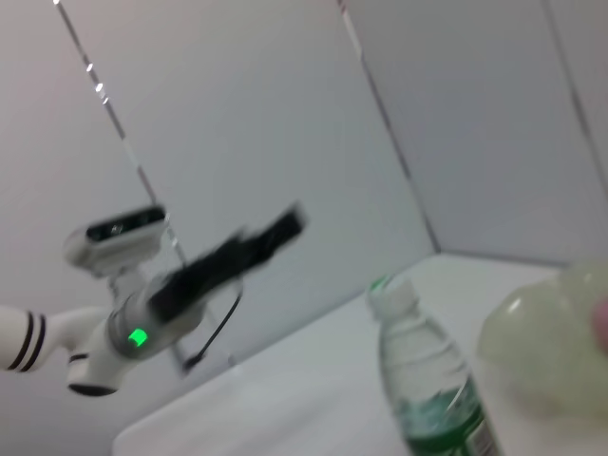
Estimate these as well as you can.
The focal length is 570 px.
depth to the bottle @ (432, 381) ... 14.8 in
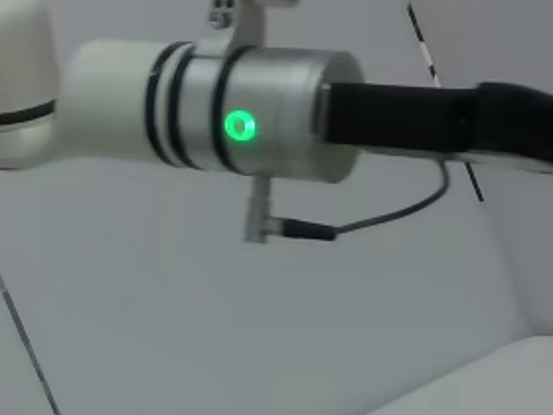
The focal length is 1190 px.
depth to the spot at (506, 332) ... 41.3 in
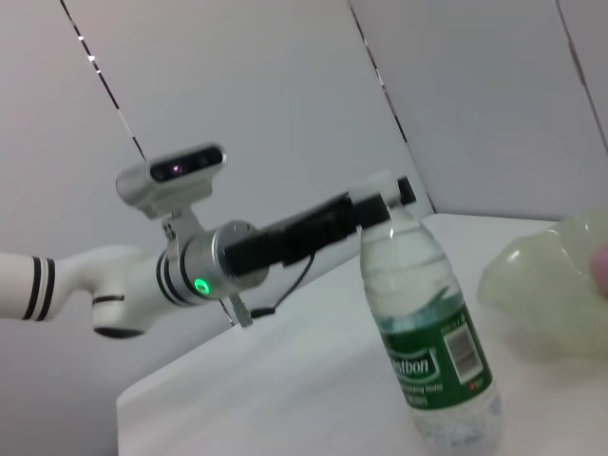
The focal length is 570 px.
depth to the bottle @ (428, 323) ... 14.7 in
